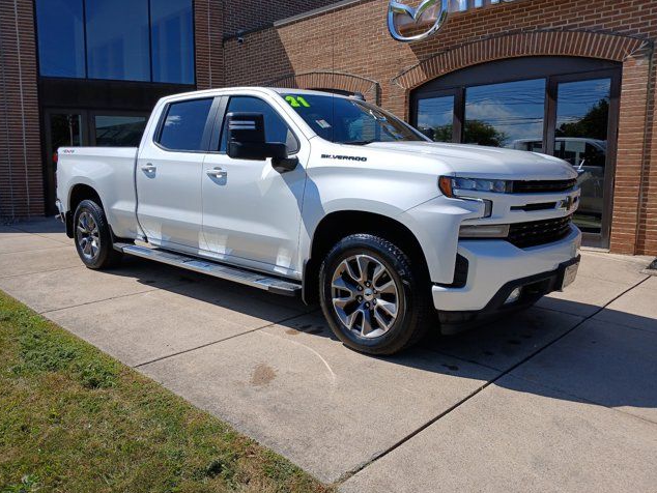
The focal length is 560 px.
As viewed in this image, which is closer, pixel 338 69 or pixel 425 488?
pixel 425 488

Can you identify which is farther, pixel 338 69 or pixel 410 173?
pixel 338 69

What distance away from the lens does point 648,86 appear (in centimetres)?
760

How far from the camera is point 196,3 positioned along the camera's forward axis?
1444cm

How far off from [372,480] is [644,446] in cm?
149

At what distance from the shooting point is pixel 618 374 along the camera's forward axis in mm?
3903

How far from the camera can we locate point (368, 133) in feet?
15.8

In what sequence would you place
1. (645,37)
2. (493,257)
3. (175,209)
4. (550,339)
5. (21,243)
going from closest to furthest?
(493,257) < (550,339) < (175,209) < (645,37) < (21,243)

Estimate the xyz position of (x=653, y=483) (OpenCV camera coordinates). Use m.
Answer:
(1.52, 1.11, 2.64)

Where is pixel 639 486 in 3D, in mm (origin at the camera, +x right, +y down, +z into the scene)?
(1446, 1114, 2611)

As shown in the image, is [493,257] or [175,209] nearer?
[493,257]

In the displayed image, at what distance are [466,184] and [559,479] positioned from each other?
1767 mm

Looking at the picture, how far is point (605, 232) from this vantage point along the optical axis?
8.32 m

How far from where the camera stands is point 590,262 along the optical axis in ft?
24.8

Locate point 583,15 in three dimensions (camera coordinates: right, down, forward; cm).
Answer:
(367, -332, 808)

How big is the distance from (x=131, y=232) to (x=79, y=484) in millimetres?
4061

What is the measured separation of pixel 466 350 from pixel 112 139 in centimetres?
1213

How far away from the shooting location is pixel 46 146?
521 inches

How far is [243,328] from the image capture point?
15.6 ft

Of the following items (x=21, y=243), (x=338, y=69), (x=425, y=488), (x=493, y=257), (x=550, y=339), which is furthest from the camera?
(x=338, y=69)

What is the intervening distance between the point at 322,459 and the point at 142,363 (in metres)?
1.75

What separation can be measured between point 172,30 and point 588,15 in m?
10.4

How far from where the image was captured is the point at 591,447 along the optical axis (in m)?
2.94
